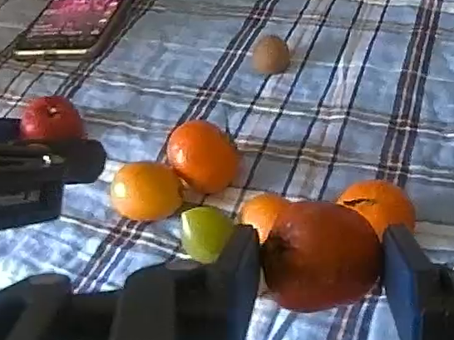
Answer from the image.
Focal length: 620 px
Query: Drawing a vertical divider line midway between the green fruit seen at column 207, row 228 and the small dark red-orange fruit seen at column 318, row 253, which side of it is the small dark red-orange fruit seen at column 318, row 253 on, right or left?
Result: Right
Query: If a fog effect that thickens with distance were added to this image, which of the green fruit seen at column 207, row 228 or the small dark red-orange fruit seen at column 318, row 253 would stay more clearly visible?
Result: The small dark red-orange fruit
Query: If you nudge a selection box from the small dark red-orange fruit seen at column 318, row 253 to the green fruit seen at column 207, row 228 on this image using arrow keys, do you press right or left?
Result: Left
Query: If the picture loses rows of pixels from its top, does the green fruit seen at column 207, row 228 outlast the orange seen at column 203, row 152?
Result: Yes
